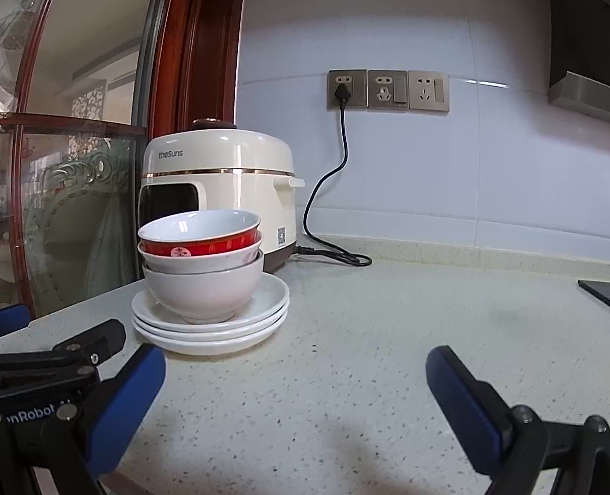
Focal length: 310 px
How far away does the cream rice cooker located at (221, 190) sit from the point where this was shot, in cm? 37.7 cm
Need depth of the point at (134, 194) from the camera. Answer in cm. 59.8 cm
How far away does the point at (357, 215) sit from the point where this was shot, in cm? 63.2 cm
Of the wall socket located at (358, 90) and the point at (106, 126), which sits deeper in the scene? the wall socket located at (358, 90)
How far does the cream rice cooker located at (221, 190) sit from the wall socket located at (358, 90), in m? 0.392 m
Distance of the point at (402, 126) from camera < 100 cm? yep
